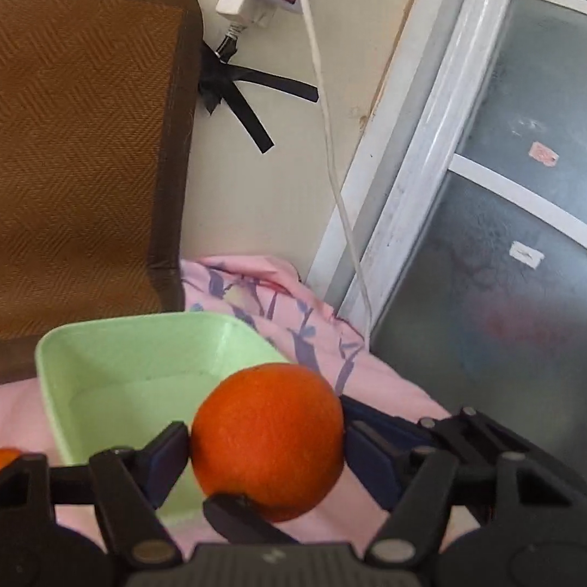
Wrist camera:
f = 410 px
Which direction of camera yaw, right or left, would bring the light green basket @ (116, 380) closer to the middle of the image? Left.
Which thirds line could the light green basket @ (116, 380) reach without crossing the centre of the frame: right or left? Left.
